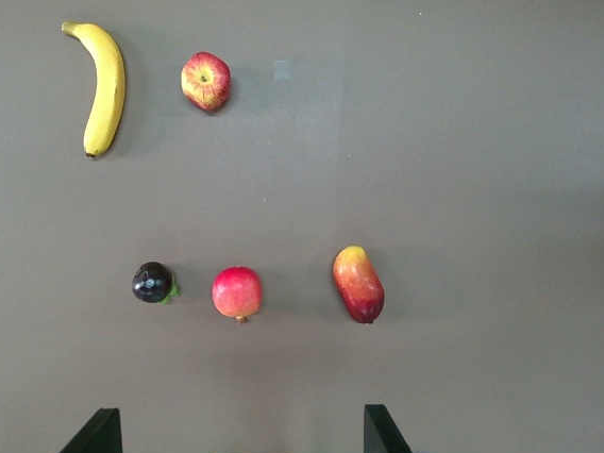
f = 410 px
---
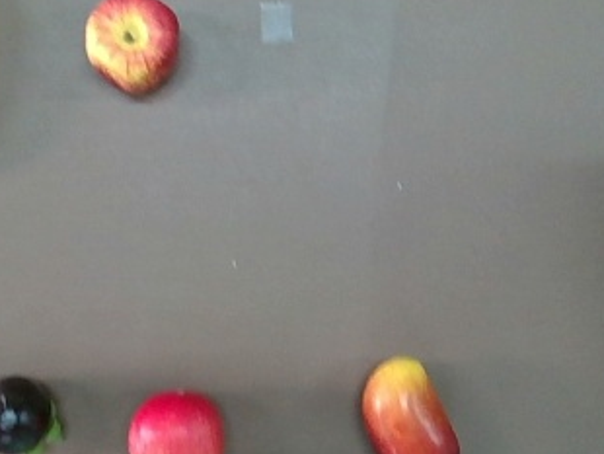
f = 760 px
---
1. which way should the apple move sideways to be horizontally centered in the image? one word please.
Right
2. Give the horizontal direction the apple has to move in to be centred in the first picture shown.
Right
